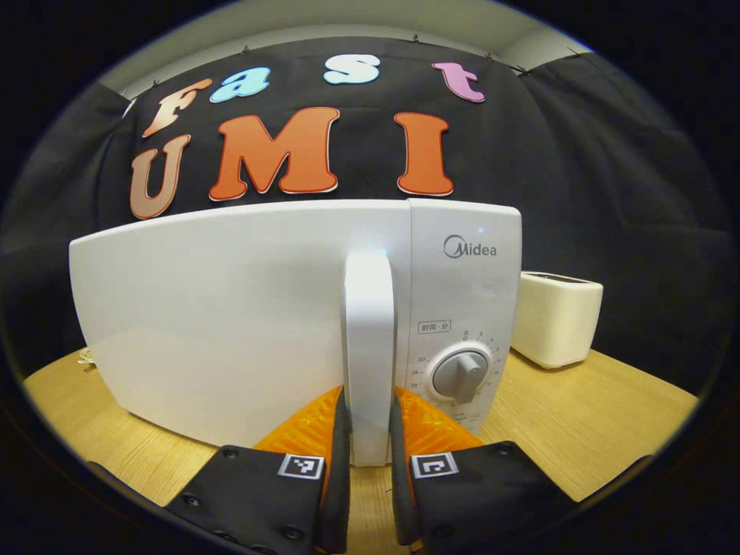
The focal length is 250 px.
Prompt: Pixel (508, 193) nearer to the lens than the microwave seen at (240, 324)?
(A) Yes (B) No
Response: B

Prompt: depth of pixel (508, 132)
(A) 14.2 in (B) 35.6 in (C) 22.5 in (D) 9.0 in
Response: C

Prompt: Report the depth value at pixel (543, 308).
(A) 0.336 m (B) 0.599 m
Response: A

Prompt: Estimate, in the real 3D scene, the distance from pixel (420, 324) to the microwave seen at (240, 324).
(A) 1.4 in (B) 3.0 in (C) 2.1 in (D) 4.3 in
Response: D

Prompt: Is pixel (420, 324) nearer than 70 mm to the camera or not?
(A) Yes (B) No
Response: B

